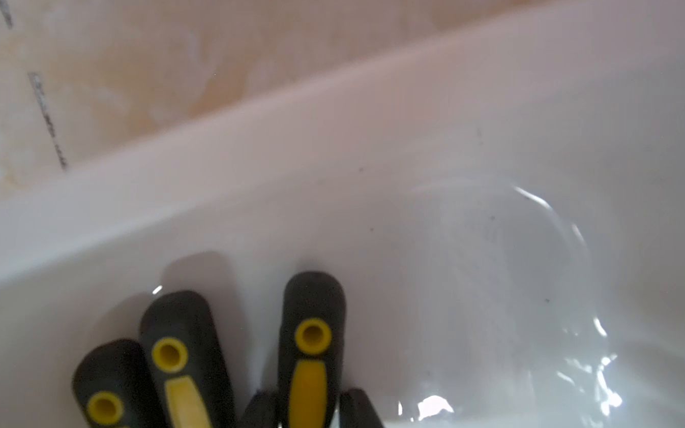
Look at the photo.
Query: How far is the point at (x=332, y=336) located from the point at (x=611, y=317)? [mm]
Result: Around 74 mm, point to point.
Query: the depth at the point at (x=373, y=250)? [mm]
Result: Looks like 92 mm.
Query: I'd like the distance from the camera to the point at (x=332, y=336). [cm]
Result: 8.2 cm from the camera.
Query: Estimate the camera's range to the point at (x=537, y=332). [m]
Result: It's roughly 0.098 m from the lens.
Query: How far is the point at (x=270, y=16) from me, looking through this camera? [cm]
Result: 8.4 cm or so.
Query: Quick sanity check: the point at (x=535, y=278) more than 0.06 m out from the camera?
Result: yes
